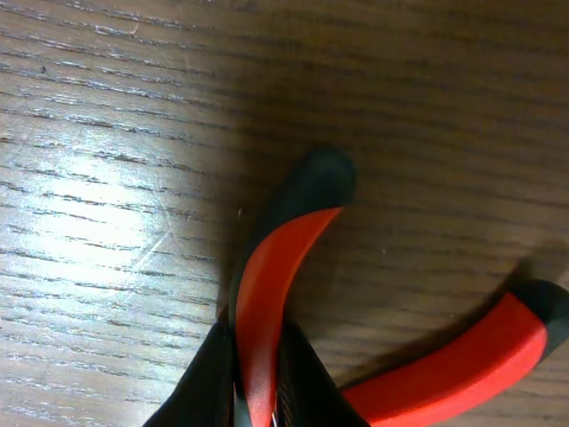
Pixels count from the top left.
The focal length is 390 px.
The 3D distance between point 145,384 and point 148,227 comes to 49 millimeters.
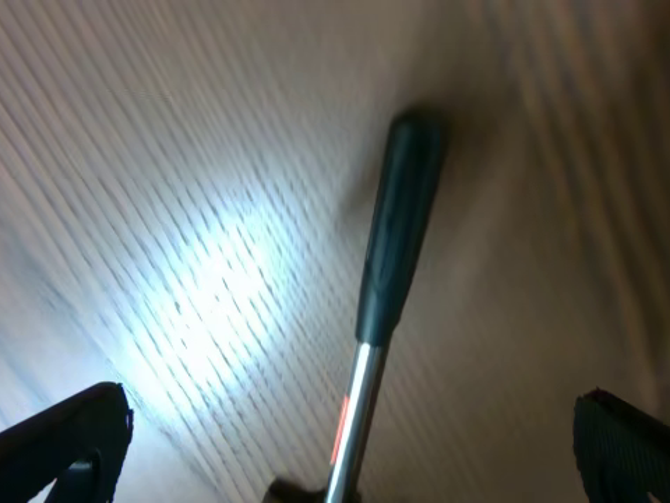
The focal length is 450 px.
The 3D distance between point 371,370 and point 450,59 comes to 115 millimeters.
